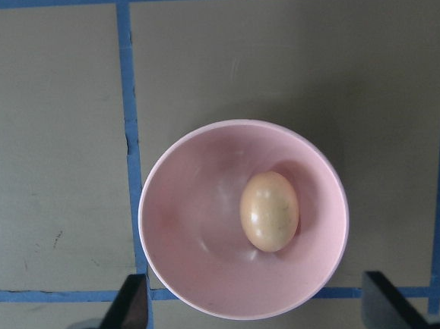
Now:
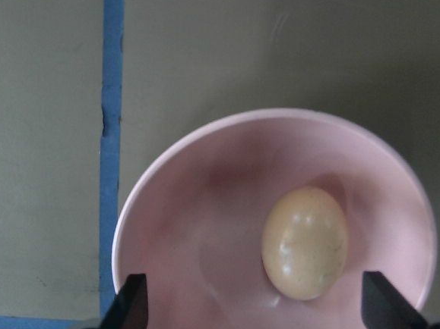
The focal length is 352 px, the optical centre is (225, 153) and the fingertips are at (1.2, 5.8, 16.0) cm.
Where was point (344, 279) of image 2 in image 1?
[304, 236]
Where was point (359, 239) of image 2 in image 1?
[310, 205]
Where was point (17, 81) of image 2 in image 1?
[70, 124]
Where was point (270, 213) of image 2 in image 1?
[243, 194]
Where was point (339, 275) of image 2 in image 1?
[294, 231]
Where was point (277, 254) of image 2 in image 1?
[249, 220]
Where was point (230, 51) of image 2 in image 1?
[205, 87]
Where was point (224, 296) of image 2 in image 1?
[219, 255]
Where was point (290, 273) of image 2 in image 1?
[258, 231]
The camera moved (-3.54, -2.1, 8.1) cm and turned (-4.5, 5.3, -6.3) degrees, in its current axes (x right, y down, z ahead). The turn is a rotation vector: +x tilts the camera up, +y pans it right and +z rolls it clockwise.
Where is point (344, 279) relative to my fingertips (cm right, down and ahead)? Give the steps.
In image 1: (304, 236)
Lens distortion: small
With the camera's turn undone = (304, 236) rotated by (4.5, -5.3, 6.3) degrees = (262, 212)
Parallax in x = 262 − 344 = -82 px
Pixels from centre = 262 − 225 = 37 px
Depth = (focal length × move right − pixels from centre × move ahead) / parallax = (352 × (-3.54) − 37 × 8.1) / (-82) = (-1246.08 − 299.7) / (-82) = -1545.78 / (-82) = 18.9 cm
Right of the camera = (x − centre x) × depth / focal length = (344 − 225) × 18.9 / 352 = 6.4 cm
Down from the camera = (y − centre y) × depth / focal length = (279 − 153) × 18.9 / 352 = 6.8 cm
Offset = (right, down, depth) − fingertips = (6.4, 6.8, 18.9) − (1.2, 5.8, 16.0) = (5.2, 1.0, 2.9) cm
If I closed now, would that point be between the fingertips? no
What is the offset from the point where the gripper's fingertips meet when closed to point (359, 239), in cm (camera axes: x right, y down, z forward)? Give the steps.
In image 1: (310, 205)
Lens distortion: small
With the camera's turn undone = (310, 205) rotated by (4.5, -5.3, 6.3) degrees = (271, 183)
Parallax in x = 271 − 359 = -88 px
Pixels from centre = 271 − 225 = 46 px
Depth = (focal length × move right − pixels from centre × move ahead) / parallax = (352 × (-3.54) − 46 × 8.1) / (-88) = (-1246.08 − 372.6) / (-88) = -1618.68 / (-88) = 18.4 cm
Right of the camera = (x − centre x) × depth / focal length = (359 − 225) × 18.4 / 352 = 7.0 cm
Down from the camera = (y − centre y) × depth / focal length = (239 − 153) × 18.4 / 352 = 4.5 cm
Offset = (right, down, depth) − fingertips = (7.0, 4.5, 18.4) − (1.2, 5.8, 16.0) = (5.8, -1.3, 2.4) cm
If I closed now, would that point be between the fingertips? no
